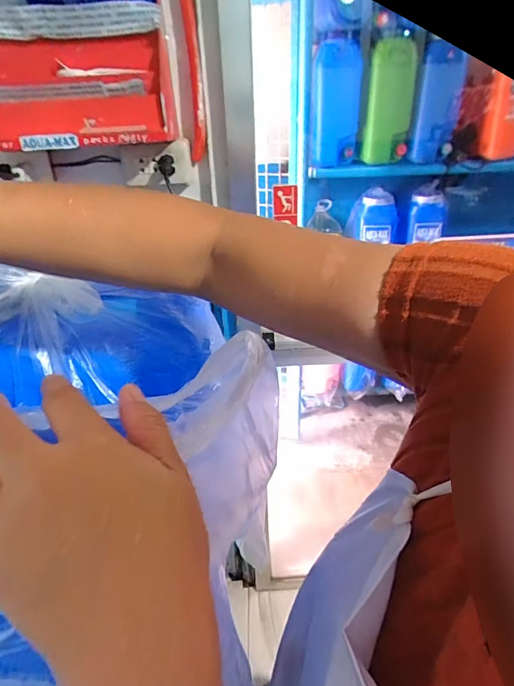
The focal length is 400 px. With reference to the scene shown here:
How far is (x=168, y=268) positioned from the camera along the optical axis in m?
0.306

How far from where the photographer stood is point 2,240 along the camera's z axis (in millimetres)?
258

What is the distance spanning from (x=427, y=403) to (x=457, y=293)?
0.069m

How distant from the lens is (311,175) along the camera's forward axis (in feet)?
5.434

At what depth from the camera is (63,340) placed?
16.69 inches

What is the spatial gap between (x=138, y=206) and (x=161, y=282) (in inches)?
2.49

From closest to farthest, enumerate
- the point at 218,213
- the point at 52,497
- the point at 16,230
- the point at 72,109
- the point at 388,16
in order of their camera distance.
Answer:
the point at 52,497, the point at 16,230, the point at 218,213, the point at 72,109, the point at 388,16

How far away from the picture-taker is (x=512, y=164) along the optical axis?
1701 millimetres

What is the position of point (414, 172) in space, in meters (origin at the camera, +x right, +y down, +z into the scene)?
(0.672, -0.727, 1.710)

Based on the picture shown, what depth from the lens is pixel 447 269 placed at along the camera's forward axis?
9.18 inches

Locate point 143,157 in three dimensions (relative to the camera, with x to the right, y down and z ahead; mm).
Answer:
(-204, -333, 721)

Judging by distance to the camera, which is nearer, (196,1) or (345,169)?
(196,1)

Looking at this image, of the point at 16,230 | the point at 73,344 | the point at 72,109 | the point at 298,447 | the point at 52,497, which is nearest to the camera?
the point at 52,497

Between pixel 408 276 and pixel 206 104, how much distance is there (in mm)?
631

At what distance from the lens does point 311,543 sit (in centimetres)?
167.7

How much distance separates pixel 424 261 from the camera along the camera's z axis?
24.2cm

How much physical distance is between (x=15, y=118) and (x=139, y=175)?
201mm

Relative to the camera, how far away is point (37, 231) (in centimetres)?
26.4

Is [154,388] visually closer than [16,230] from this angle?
No

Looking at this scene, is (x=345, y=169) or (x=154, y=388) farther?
(x=345, y=169)

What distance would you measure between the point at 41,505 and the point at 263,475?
12.7cm

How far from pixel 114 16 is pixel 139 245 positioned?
1.893ft

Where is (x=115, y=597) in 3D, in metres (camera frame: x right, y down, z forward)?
(-0.053, 0.095, 0.149)
